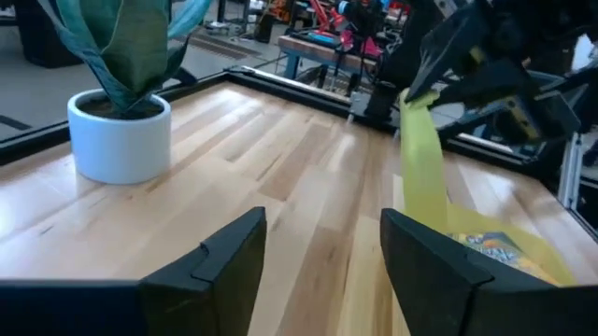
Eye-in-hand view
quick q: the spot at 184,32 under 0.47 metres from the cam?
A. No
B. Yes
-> B.
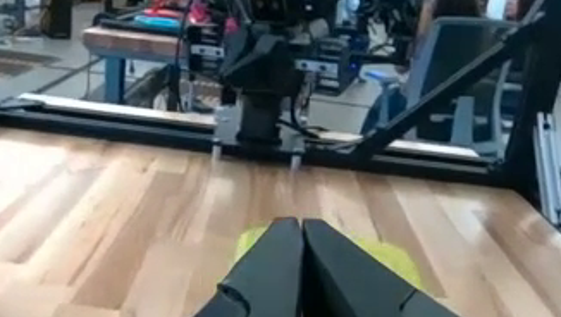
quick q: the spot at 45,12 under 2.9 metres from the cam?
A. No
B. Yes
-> A.
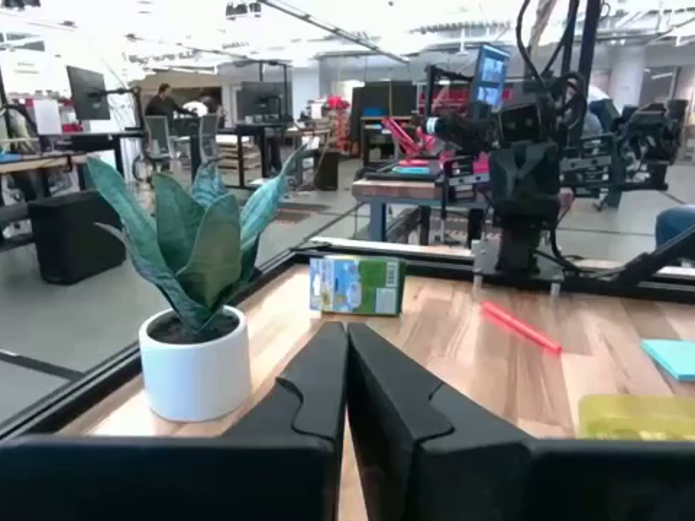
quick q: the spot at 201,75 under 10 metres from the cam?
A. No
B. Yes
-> B.
